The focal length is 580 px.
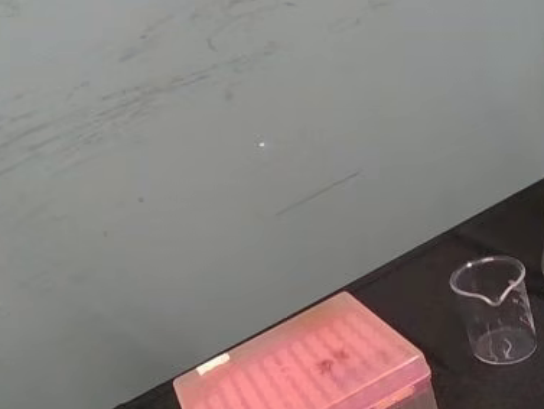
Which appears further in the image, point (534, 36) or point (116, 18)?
point (534, 36)

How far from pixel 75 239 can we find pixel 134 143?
11.8cm

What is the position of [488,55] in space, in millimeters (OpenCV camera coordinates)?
(264, -181, 728)

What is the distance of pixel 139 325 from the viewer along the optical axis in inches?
25.22

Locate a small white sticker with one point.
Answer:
[214, 364]

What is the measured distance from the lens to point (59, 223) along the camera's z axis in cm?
58.6

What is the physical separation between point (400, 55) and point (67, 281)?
45.5 cm

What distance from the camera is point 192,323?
66.3 cm

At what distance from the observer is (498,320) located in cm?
30.7

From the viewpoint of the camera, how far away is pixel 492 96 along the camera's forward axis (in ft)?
2.438

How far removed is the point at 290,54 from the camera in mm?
638

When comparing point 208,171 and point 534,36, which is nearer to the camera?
point 208,171

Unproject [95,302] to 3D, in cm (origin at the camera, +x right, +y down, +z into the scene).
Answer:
(-19.5, 10.8, 61.8)

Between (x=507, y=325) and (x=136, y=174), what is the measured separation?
412mm

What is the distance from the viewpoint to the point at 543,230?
1.373 ft

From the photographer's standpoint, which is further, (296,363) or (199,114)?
(199,114)

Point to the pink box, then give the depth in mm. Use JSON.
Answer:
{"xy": [306, 408], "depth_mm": 268}

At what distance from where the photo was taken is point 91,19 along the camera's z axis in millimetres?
560

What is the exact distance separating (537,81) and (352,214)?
0.990 feet
